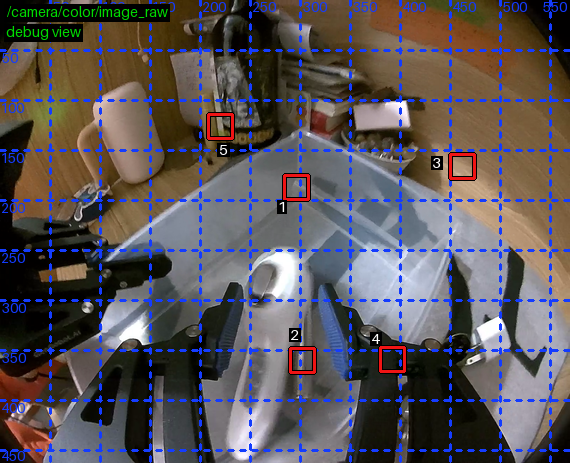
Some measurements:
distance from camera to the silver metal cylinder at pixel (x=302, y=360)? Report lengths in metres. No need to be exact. 0.13 m
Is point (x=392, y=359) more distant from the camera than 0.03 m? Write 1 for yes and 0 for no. 1
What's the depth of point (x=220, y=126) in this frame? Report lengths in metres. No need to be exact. 0.30 m
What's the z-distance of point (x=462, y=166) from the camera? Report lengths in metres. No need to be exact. 0.23 m
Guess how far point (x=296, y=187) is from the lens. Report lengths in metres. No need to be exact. 0.23 m
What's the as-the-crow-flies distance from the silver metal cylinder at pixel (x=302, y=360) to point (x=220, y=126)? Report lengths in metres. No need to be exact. 0.32 m
